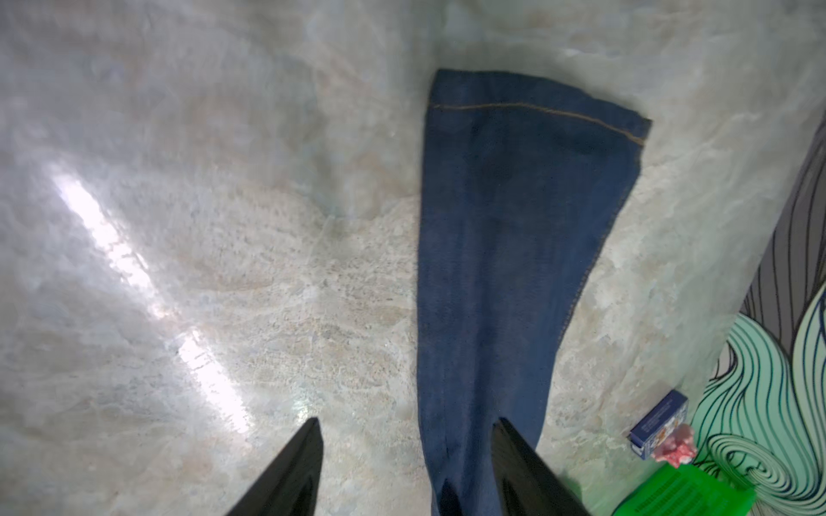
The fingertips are 69 millimetres off the floor.
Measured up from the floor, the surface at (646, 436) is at 17 millimetres.
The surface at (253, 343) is 0 millimetres above the floor.
